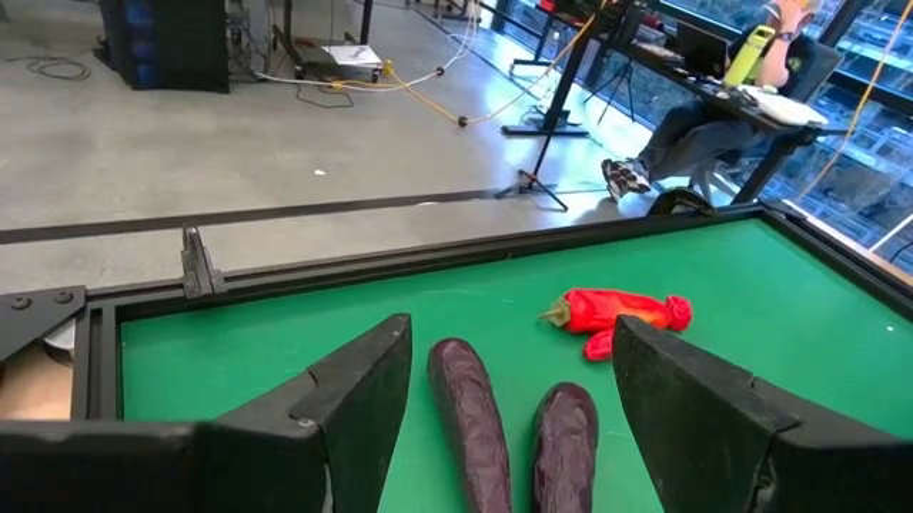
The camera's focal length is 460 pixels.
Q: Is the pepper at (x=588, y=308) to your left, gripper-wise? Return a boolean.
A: False
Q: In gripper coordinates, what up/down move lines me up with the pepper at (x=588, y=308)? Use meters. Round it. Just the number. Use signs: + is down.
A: 0.12
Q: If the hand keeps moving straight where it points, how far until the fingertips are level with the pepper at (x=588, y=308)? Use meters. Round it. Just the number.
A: 0.27
